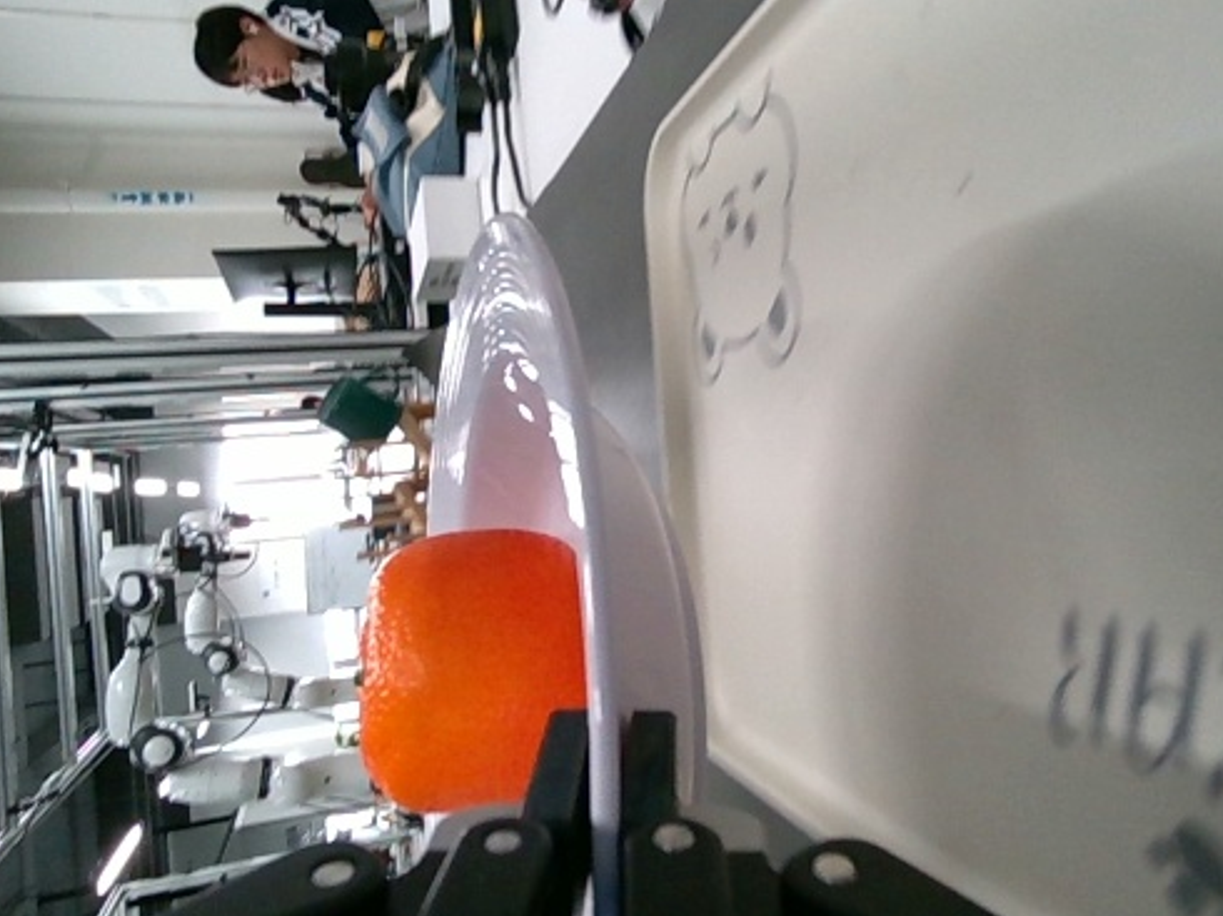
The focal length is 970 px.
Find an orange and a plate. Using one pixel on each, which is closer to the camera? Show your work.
Orange: at (475, 612), depth ≈ 19.2 cm
Plate: at (530, 455), depth ≈ 25.9 cm
Comparison: 19.2 < 25.9
Closer to the camera: orange
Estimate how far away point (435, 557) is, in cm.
20.3
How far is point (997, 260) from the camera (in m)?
0.23
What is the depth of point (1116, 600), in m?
0.20
